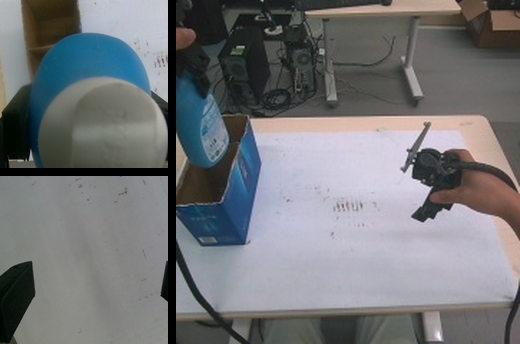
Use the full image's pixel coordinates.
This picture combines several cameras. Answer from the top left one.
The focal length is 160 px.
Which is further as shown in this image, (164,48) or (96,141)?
(164,48)

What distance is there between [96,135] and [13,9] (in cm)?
46.9

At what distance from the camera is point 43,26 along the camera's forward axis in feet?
1.370

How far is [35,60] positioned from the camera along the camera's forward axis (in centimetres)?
28.1

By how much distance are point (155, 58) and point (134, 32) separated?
0.289 ft

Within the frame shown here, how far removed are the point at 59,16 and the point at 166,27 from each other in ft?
0.922

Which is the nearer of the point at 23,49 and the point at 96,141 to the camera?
the point at 96,141

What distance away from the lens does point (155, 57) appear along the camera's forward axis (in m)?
0.454

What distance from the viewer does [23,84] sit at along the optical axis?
43.4cm

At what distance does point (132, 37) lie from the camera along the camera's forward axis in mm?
445

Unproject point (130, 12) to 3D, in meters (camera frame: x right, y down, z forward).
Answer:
(0.121, -0.188, 0.441)

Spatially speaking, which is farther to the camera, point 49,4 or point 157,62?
point 157,62

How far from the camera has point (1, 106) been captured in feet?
1.460

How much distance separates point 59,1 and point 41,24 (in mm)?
107

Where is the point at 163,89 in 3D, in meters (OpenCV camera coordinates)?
(0.212, 0.014, 0.462)

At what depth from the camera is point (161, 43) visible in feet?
1.484

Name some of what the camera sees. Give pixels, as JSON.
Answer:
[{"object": "bottle", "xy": [91, 79]}]

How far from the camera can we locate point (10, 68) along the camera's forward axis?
431 millimetres
